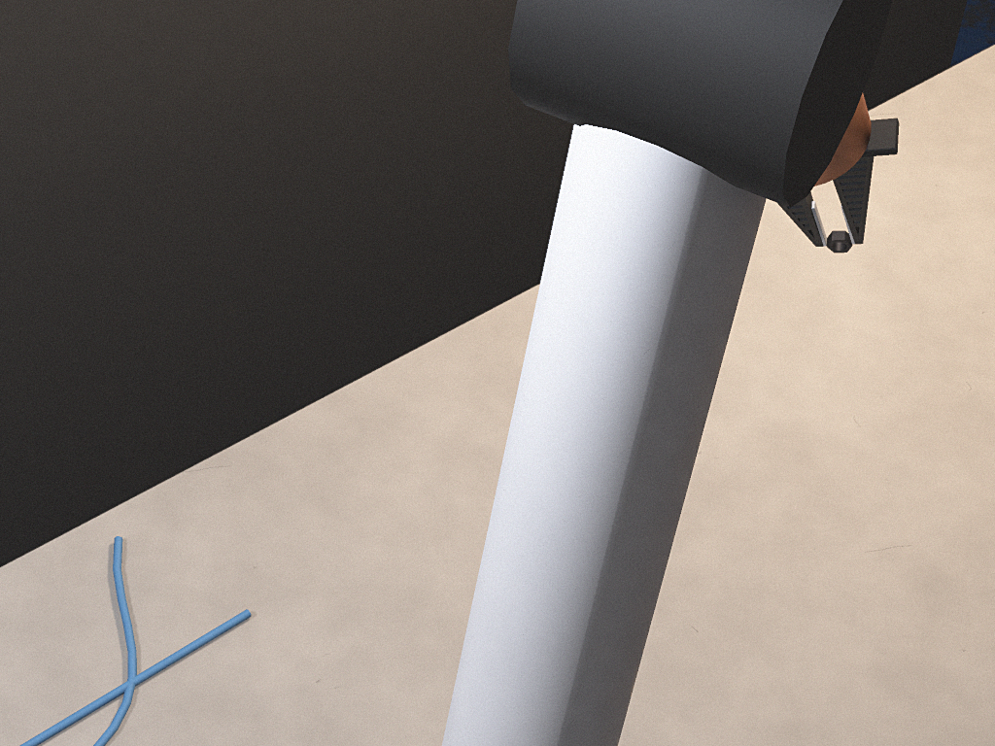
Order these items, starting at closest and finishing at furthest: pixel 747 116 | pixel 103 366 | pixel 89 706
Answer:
pixel 747 116 → pixel 89 706 → pixel 103 366

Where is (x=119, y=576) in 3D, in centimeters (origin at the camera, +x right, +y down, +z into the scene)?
(-23.5, 12.7, 142.6)

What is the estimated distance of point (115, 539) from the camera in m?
1.45

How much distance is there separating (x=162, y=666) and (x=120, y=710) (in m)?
0.04

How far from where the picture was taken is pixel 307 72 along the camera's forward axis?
1.74m

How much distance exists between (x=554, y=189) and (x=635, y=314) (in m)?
1.16

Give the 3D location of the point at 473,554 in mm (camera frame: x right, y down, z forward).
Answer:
(-15, 116, 1464)

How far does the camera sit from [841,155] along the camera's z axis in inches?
47.46

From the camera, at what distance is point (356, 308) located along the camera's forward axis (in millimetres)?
1970

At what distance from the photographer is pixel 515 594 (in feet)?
3.28

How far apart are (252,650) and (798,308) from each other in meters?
0.49

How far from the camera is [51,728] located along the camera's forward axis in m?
1.34

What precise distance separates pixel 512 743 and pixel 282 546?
447 mm

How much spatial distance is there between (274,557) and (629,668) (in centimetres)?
46.6

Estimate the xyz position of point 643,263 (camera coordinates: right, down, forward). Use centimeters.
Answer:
(5.7, -4.3, 89.5)

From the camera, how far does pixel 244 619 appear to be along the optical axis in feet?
4.63

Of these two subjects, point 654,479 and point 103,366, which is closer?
point 654,479

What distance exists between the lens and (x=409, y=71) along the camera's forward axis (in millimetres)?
1824

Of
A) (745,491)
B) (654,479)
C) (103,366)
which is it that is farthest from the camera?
(103,366)

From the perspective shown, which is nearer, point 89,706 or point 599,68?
point 599,68

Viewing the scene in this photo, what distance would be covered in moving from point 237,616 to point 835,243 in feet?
1.41

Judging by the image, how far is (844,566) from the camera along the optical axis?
1.48m

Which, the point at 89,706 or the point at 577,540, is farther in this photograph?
the point at 89,706
